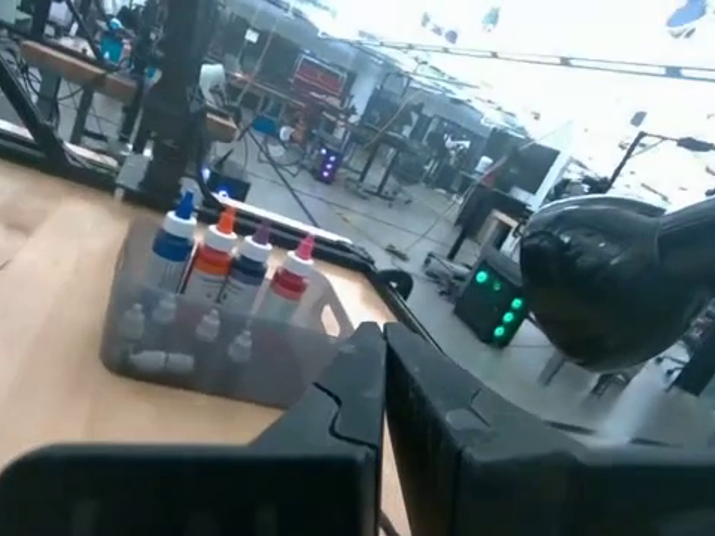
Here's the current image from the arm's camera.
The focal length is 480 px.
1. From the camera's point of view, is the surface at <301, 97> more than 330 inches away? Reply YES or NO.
NO
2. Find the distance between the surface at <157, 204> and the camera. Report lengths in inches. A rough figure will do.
About 28 inches.
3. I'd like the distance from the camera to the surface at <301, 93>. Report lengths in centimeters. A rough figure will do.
400 centimeters, roughly.
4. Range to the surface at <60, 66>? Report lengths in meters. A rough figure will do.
It's 1.50 meters away.
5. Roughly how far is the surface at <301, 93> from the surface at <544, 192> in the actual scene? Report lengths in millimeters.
Close to 2083 millimeters.
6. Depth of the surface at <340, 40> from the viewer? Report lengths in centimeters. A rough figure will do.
It's 399 centimeters away.
